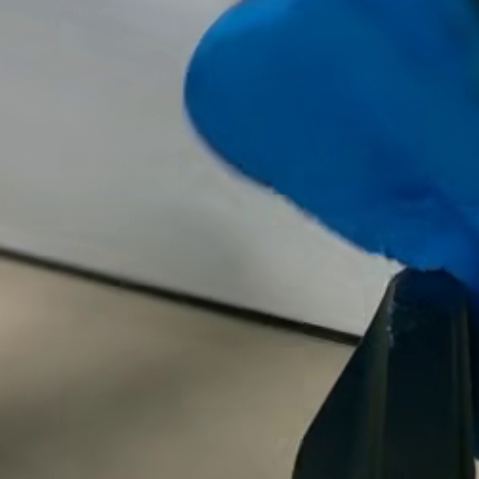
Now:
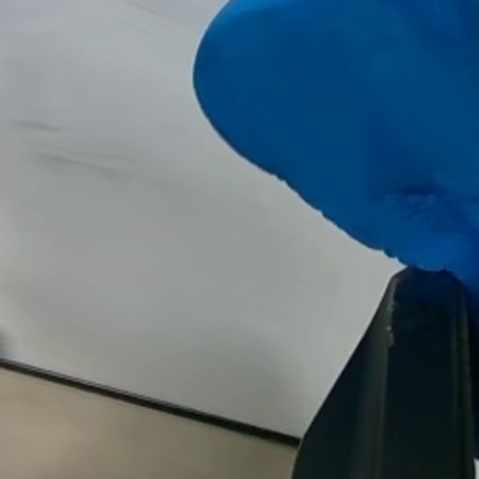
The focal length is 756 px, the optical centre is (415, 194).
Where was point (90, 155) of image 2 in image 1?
out of view
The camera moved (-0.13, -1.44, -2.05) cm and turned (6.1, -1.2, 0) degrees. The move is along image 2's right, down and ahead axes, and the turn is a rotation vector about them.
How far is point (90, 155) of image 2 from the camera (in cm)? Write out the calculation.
Same point in image 1: out of view, so can't triangulate
Depth by eye ≈ 12.6 cm
